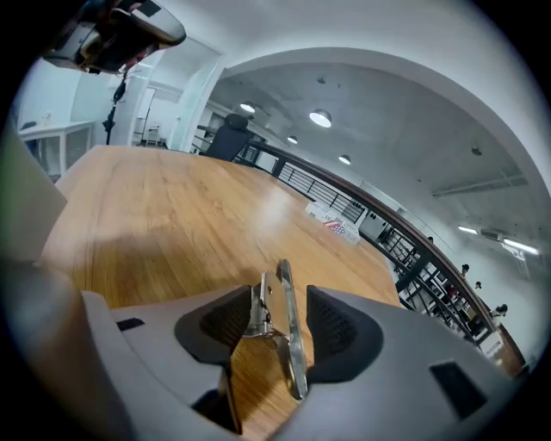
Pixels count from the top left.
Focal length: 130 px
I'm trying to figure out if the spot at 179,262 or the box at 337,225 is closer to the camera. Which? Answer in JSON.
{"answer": "spot at 179,262"}

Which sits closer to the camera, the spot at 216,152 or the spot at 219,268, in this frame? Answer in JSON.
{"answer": "spot at 219,268"}

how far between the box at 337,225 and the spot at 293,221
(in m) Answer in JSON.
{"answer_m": 0.229}

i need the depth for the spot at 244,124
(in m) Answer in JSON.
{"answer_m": 1.082}

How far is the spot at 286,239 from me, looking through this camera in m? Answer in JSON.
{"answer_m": 0.296}

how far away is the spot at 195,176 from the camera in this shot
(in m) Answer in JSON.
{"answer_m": 0.370}

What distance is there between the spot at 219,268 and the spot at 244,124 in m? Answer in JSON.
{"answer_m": 1.405}

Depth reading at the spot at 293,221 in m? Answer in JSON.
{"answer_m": 0.401}

